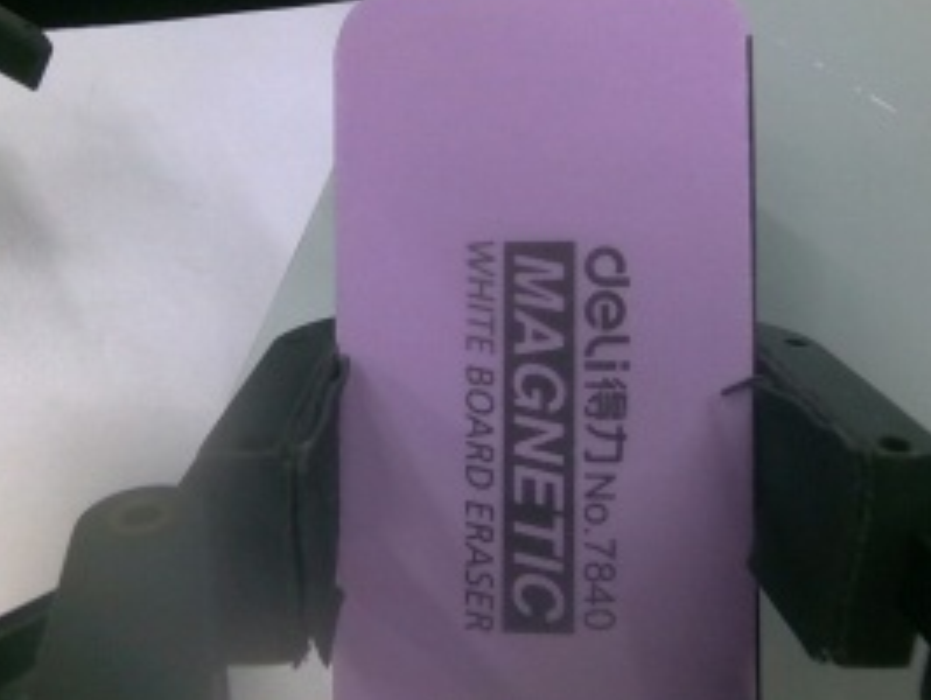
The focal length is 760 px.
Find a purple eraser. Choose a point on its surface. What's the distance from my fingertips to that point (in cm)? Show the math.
Where the fingertips would meet: at (527, 387), depth ≈ 11.2 cm
Purple eraser: at (547, 617), depth ≈ 8.8 cm
Ahead = object depth − fingertip depth = 8.8 − 11.2 = -2.4 cm
Right of the fingertips ≈ 0.0 cm
Down from the fingertips ≈ 2.5 cm
Total distance = √(ahead² + right² + down²) = √((-2.4)² + 0.0² + 2.5²) = 3.5 cm
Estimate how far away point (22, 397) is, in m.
0.262
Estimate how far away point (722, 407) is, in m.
0.087
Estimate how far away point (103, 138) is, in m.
0.365
